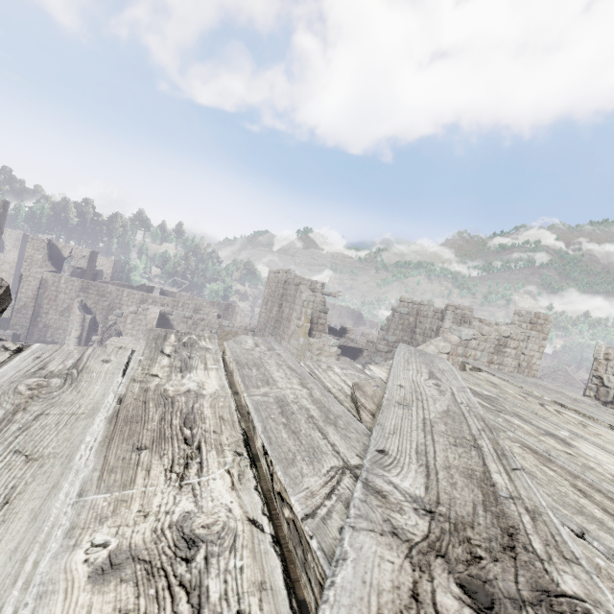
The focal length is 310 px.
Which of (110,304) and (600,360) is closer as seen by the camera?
(600,360)

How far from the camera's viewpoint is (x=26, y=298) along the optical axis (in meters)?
26.6

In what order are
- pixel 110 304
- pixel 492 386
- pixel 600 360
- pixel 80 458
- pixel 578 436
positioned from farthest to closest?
pixel 110 304 > pixel 600 360 > pixel 492 386 > pixel 578 436 > pixel 80 458

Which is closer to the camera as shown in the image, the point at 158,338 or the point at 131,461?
the point at 131,461

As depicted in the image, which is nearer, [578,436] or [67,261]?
[578,436]

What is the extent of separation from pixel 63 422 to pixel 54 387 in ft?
1.14

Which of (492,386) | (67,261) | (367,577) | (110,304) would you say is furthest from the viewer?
(67,261)

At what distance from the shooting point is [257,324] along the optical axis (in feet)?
103

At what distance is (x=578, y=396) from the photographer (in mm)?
3105

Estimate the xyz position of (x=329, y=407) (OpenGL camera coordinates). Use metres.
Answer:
(0.12, -0.55, -1.70)

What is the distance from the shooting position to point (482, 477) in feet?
3.42

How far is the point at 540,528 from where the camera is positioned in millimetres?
833

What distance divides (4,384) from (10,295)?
4.25ft

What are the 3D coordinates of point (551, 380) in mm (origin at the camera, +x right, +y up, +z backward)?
(46054, -13843, -57906)

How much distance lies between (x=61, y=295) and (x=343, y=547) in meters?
35.1

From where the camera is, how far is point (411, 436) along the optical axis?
1257 mm

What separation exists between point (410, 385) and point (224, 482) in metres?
1.38

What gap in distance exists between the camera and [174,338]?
2439mm

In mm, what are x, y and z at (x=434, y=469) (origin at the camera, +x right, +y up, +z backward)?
(426, -545, -1029)

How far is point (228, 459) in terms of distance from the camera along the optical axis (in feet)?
3.90

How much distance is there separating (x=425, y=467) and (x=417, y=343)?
24072 mm

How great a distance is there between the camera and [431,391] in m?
1.99

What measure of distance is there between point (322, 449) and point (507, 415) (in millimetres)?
1828
